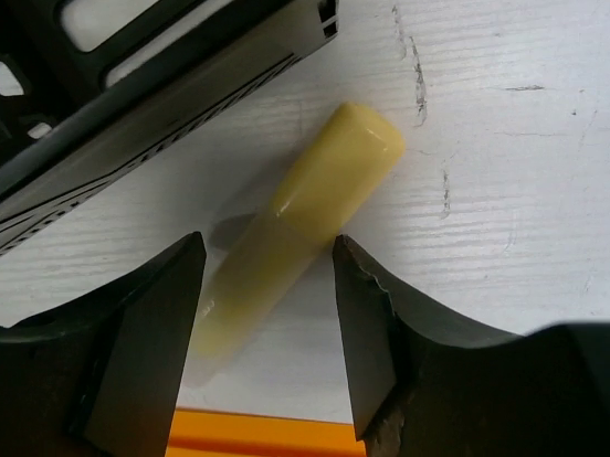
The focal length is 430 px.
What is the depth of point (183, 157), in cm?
14.7
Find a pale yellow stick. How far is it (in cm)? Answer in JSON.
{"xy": [297, 225], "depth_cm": 13.4}
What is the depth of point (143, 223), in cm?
15.6
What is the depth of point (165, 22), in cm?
13.4
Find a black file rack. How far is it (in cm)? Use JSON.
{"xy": [98, 60], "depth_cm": 13.8}
